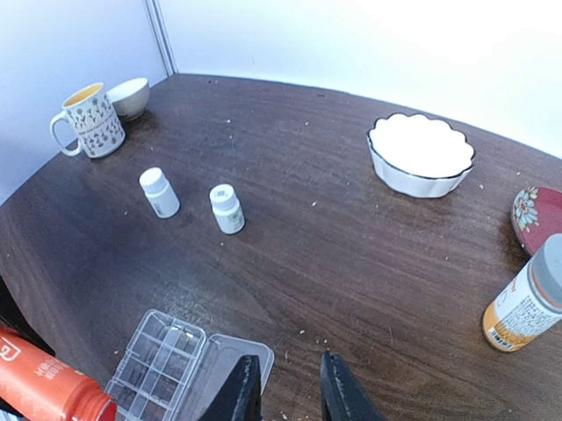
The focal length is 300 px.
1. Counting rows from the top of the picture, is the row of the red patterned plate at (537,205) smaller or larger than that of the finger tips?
The row number is smaller for the red patterned plate at (537,205).
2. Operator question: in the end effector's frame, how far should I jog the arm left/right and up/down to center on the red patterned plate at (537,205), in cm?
Move 32.2 cm to the right and 2.5 cm down.
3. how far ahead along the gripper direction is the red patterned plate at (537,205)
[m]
0.203 m from the fingertips.
